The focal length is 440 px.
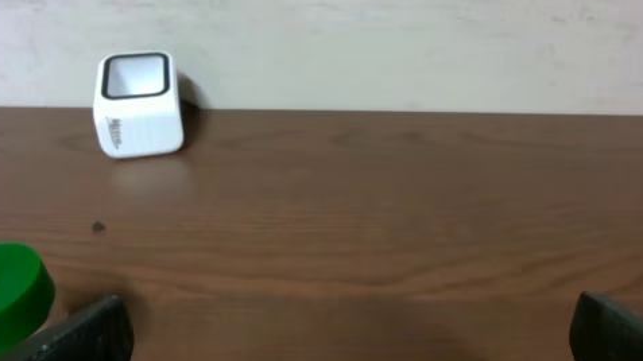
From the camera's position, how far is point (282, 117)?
23.38 inches

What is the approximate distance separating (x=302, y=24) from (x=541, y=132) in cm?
33.5

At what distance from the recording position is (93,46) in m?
0.585

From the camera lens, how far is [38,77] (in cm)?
61.2

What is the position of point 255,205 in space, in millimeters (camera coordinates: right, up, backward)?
(-62, -24, -419)

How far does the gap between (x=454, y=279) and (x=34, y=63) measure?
60.4 cm

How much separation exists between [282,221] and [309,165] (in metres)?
0.106

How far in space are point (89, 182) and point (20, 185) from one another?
68 millimetres

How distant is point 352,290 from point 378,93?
1.131 ft

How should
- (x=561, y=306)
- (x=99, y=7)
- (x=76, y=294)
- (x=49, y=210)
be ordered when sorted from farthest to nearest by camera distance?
(x=99, y=7) > (x=49, y=210) > (x=76, y=294) > (x=561, y=306)

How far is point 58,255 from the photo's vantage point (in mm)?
362

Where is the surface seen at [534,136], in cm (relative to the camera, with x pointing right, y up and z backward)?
(27.0, 5.5, -53.8)

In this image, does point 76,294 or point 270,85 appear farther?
point 270,85

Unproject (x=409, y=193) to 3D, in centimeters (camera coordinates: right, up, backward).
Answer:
(8.8, -1.3, -43.3)

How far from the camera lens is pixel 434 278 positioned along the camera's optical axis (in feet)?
1.087

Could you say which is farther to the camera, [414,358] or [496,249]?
[496,249]

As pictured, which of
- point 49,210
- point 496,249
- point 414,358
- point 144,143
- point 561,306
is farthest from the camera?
point 144,143

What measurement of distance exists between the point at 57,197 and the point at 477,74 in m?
0.513

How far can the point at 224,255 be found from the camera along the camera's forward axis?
35.9cm

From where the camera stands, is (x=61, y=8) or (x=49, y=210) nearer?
(x=49, y=210)

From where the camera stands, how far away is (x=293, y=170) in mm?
473

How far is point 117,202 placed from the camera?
42.5 centimetres

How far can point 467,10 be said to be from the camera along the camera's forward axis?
21.06 inches
